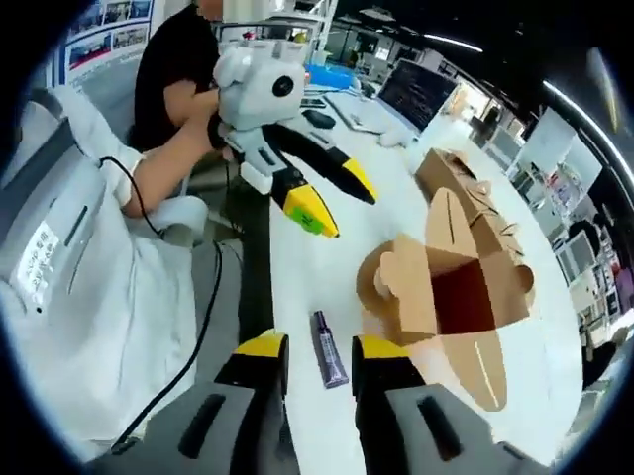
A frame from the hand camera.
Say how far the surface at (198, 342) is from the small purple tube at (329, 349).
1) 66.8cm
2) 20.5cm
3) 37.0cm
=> 2
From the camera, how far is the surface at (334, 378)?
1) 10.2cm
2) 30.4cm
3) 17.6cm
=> 3
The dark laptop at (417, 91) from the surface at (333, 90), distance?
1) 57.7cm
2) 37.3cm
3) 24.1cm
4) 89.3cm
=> 2
